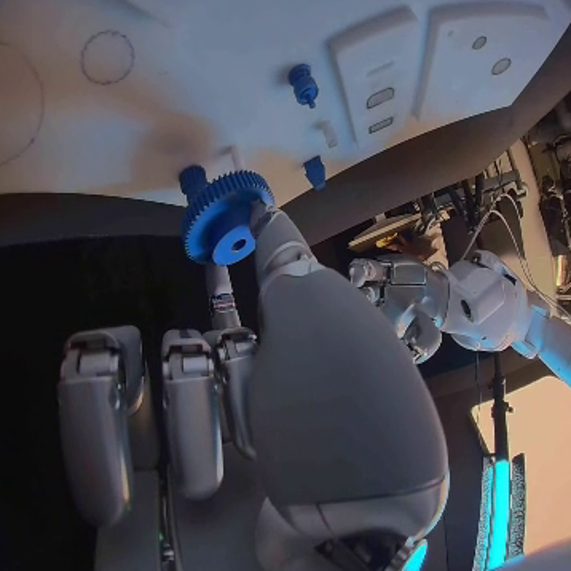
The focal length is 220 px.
what depth is the peg at (300, 82) at
No need to be exact.
10 centimeters

From the camera, how far is the spot at pixel (161, 107)? No need to be exact.
9 centimeters

Estimate the true distance between the peg at (300, 82) and the spot at pixel (319, 78). No need to be exact.
2 centimeters

Which object has the greater depth, the spot at pixel (319, 78) or the spot at pixel (407, 220)?
the spot at pixel (407, 220)

How far is the spot at pixel (141, 173) from me, looking through this camera? No need to be exact.
13 centimeters

From the camera's point of view, which is nearer: the spot at pixel (270, 131) or the spot at pixel (300, 209)?
the spot at pixel (270, 131)

